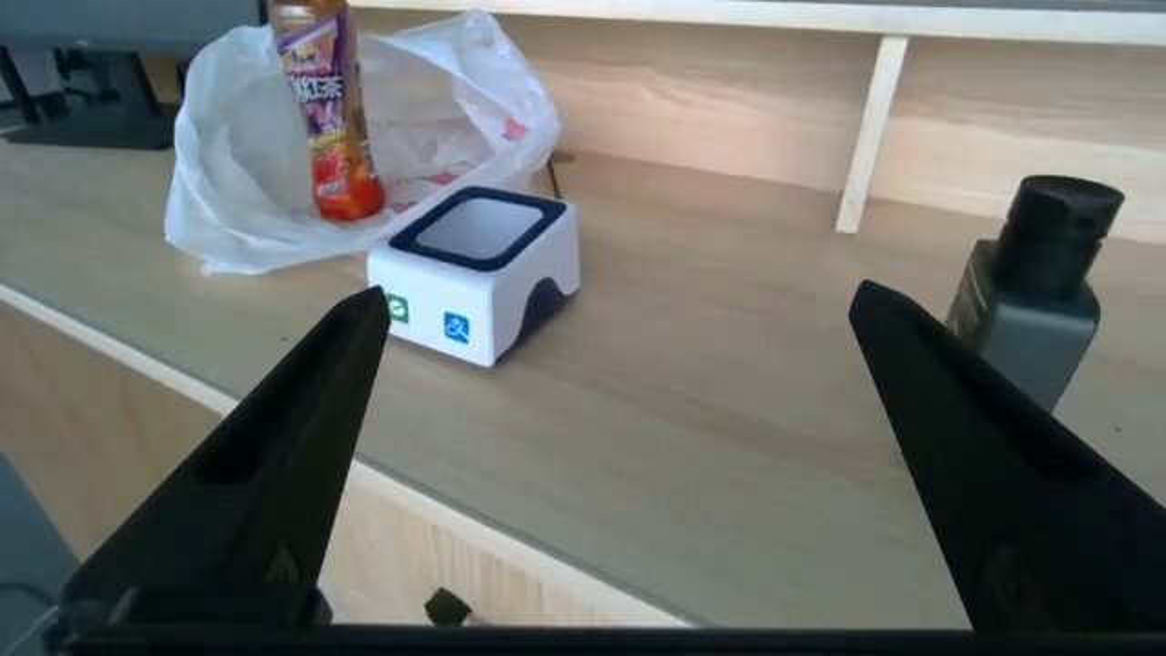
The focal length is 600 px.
Q: Could you tell me how long the black cap at <1061, 223> is in the real world?
A: 4.4 cm
Q: Work out whether the white scanner box at <478, 274> or the purple-capped drink bottle at <319, 110> is the more distant one.
A: the purple-capped drink bottle
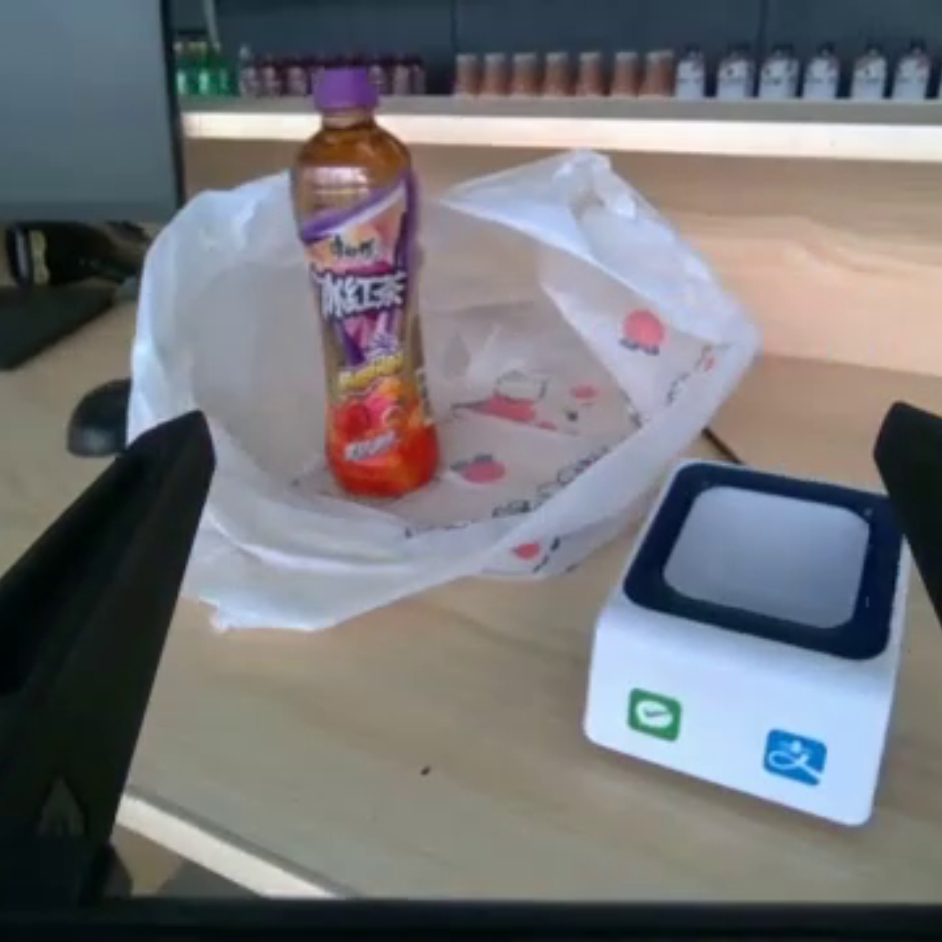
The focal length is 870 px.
Q: Work out whether the scanner at <754, 642> or the bottle at <362, 331> is the more distant one.
A: the bottle
